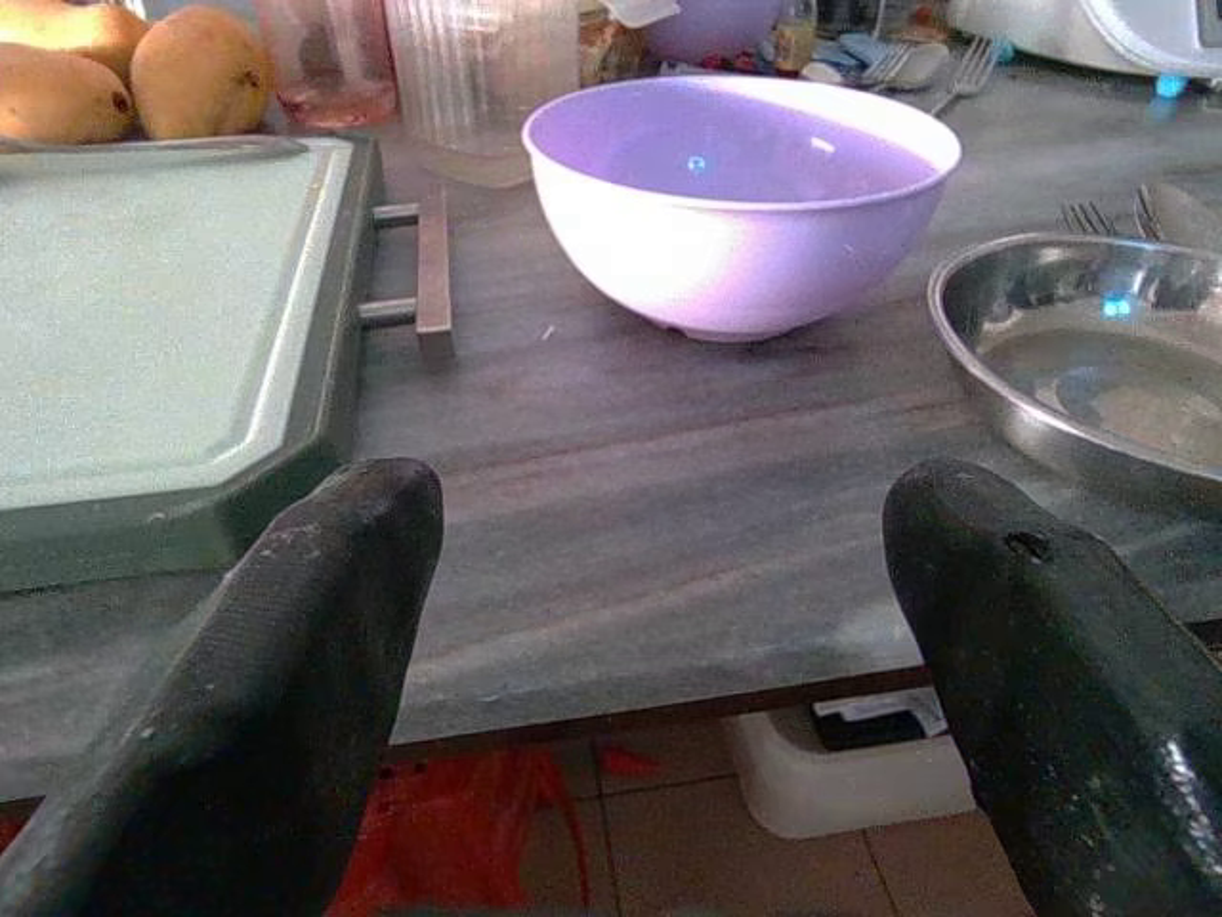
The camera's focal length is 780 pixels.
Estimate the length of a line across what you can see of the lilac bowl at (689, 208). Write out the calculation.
Actual size ≈ 11.8 cm
Edge pixels: (543, 208), (934, 208)
Size in pixels = 934 - 543 = 391 px
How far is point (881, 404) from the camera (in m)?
0.243
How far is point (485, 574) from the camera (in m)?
0.189
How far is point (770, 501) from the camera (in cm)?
20.9
